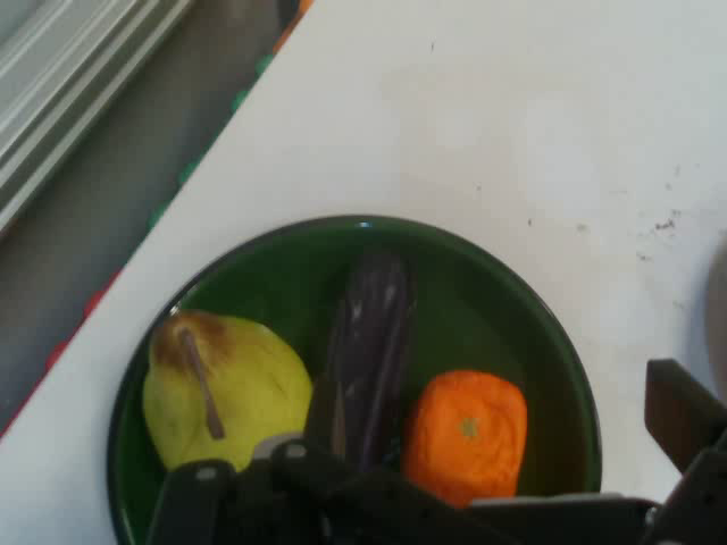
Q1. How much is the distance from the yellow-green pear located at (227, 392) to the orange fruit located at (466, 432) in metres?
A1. 0.110 m

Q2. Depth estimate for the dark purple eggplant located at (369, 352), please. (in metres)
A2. 0.330 m

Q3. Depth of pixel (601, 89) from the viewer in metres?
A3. 0.440 m

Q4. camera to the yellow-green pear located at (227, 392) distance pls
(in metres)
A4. 0.266 m

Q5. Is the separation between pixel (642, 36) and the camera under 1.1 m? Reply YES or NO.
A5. YES

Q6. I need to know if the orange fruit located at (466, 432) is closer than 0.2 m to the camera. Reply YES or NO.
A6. NO

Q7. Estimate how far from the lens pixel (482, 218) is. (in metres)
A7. 0.397 m

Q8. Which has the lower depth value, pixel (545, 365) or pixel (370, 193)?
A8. Pixel (545, 365)

